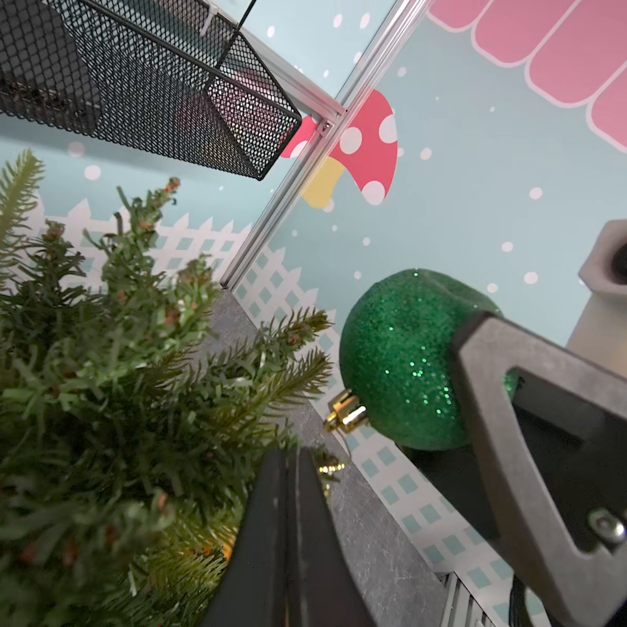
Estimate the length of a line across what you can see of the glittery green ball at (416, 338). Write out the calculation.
True size ~ 5.4 cm
Edges: (392, 439), (433, 272)
Size in pixels = sqrt((433 - 392)**2 + (439 - 272)**2) = 172 px
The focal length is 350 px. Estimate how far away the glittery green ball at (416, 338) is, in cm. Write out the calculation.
Distance = focal length * true size / size in pixels = 350 * 5.4 / 172 = 11.0 cm
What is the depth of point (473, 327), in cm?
9.6
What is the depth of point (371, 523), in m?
0.624
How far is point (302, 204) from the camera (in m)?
0.769
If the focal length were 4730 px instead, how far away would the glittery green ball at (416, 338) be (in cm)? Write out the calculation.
Distance = focal length * true size / size in pixels = 4730 * 5.4 / 172 = 148.5 cm
